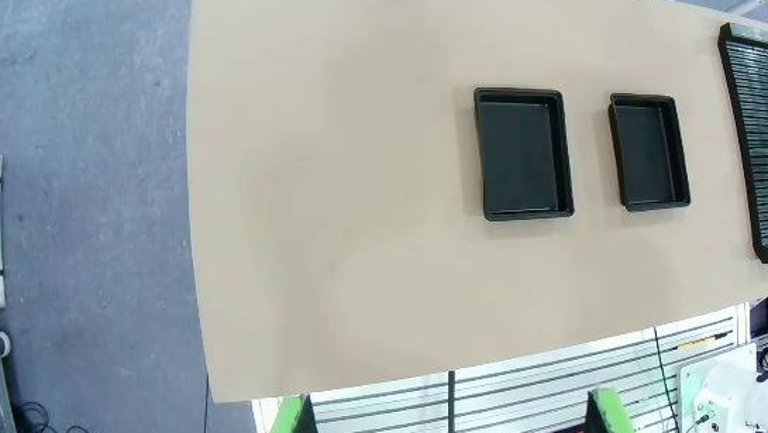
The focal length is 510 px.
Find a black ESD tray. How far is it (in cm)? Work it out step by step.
Location: (522, 130)
Edge pixels: (518, 90), (529, 218)
Size in the image = √((529 − 518)² + (218 − 90)²) = 128 px
Actual size ≈ 18.7 cm
Distance from the camera = focal length × actual size / size in the image = 510 × 18.7 / 128 = 74.5 cm
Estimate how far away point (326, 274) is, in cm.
65.0
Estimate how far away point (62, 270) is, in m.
1.25
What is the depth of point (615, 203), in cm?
77.9
